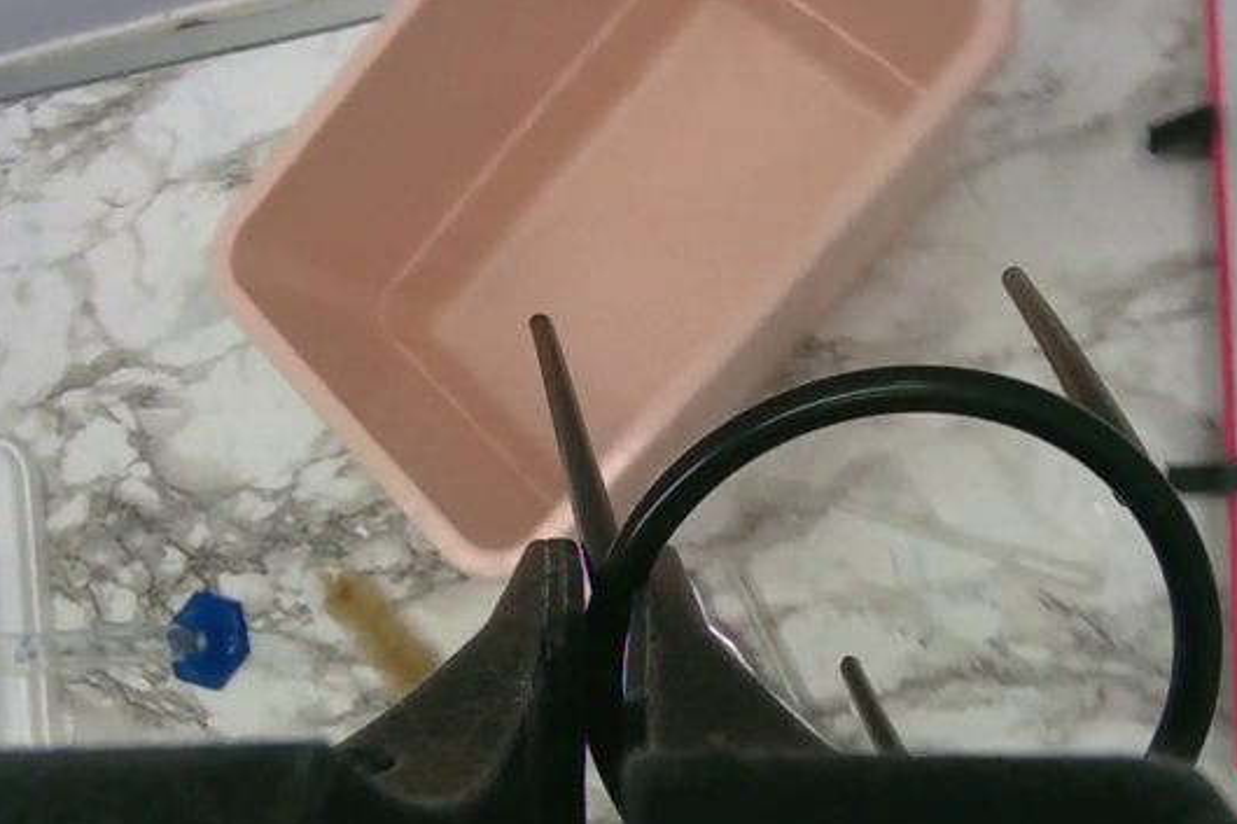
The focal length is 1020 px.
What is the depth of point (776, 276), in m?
0.353
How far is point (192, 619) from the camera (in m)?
0.582
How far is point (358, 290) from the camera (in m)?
0.499
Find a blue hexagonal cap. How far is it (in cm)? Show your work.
Location: (211, 624)
Edges: (208, 591), (208, 687)
Size in pixels = 687 - 591 = 96 px
Real size ≈ 5.4 cm
Depth = focal length * real size / size in pixels = 1020 * 5.4 / 96 = 57.4 cm
